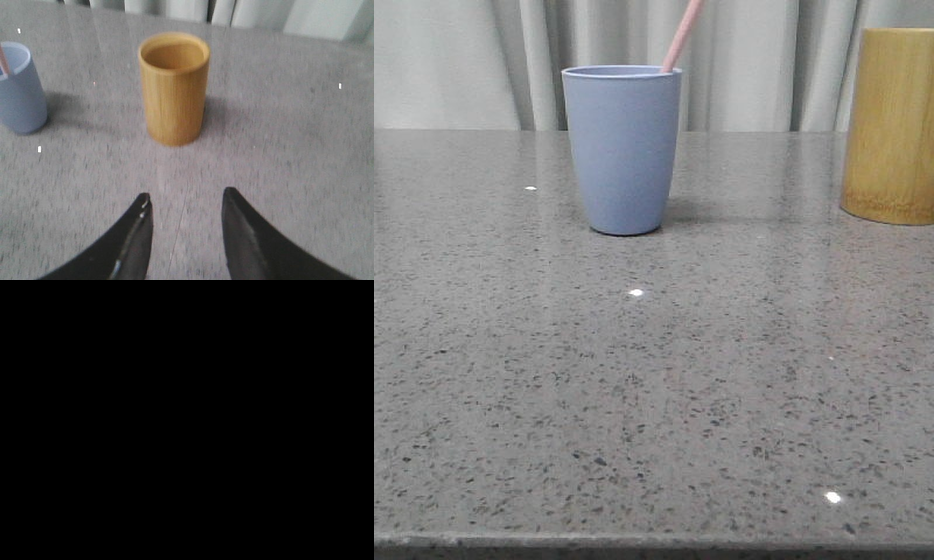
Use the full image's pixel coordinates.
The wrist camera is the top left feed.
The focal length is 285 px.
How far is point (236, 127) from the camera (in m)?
0.420
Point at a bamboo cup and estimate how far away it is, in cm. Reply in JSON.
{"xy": [173, 87], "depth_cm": 29.8}
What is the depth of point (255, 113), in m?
0.441
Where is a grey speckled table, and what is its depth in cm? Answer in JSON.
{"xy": [292, 146], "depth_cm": 39.8}
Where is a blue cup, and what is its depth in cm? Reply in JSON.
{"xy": [20, 87], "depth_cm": 33.6}
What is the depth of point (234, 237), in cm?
10.4
